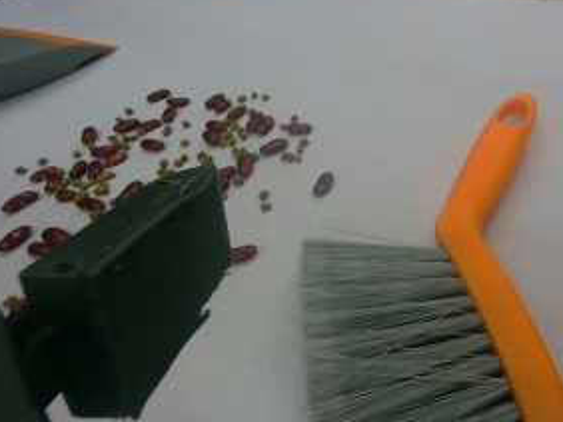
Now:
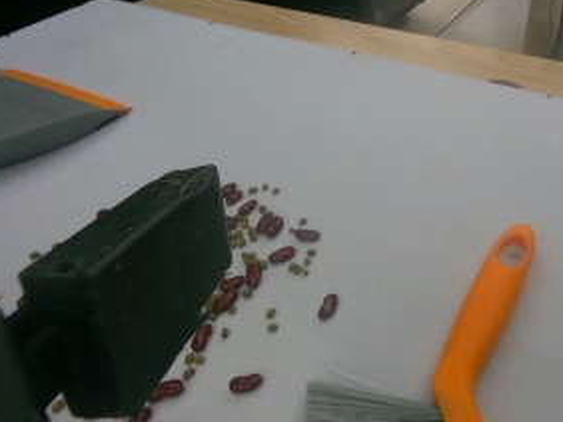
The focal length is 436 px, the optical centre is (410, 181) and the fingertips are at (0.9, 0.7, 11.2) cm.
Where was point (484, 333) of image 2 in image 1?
[488, 180]
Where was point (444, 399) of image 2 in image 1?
[448, 235]
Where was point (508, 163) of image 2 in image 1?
[503, 53]
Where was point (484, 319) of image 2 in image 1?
[487, 168]
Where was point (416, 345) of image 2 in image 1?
[417, 206]
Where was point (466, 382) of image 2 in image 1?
[472, 221]
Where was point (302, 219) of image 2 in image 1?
[293, 116]
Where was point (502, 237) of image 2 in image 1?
[502, 104]
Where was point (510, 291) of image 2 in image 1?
[513, 145]
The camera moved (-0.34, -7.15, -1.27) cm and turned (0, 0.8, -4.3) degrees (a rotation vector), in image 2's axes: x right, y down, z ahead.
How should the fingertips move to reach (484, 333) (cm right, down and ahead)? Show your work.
In image 1: (488, 180)
Lens distortion: small
Corrected for the turn = (488, 180) rotated by (0, -0.8, 4.3) degrees = (482, 186)
Shift in y = 186 − 333 = -147 px
Pixels from centre = 186 − 181 = 5 px
Depth = (focal length × move down − pixels from centre × move ahead) ÷ shift = (436 × (-7.15) − 5 × (-1.27)) ÷ (-147) = (-3117.4 − (-6.35)) ÷ (-147) = -3111.05 ÷ (-147) = 21.2 cm
Right of the camera = (x − centre x) × depth ÷ focal length = (484 − 410) × 21.2 ÷ 436 = 3.6 cm
Down from the camera = (y − centre y) × depth ÷ focal length = (333 − 181) × 21.2 ÷ 436 = 7.4 cm
Offset = (right, down, depth) − fingertips = (3.6, 7.4, 21.2) − (0.9, 0.7, 11.2) = (2.7, 6.7, 10.0) cm
Is that point where the fingertips would close? no
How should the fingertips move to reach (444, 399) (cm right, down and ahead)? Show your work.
In image 1: (448, 235)
Lens distortion: small
Corrected for the turn = (448, 235) rotated by (0, -0.8, 4.3) degrees = (438, 237)
Shift in y = 237 − 399 = -162 px
Pixels from centre = 237 − 181 = 56 px
Depth = (focal length × move down − pixels from centre × move ahead) ÷ shift = (436 × (-7.15) − 56 × (-1.27)) ÷ (-162) = (-3117.4 − (-71.12)) ÷ (-162) = -3046.28 ÷ (-162) = 18.8 cm
Right of the camera = (x − centre x) × depth ÷ focal length = (444 − 410) × 18.8 ÷ 436 = 1.5 cm
Down from the camera = (y − centre y) × depth ÷ focal length = (399 − 181) × 18.8 ÷ 436 = 9.4 cm
Offset = (right, down, depth) − fingertips = (1.5, 9.4, 18.8) − (0.9, 0.7, 11.2) = (0.6, 8.7, 7.6) cm
Is that point where the fingertips would close? no
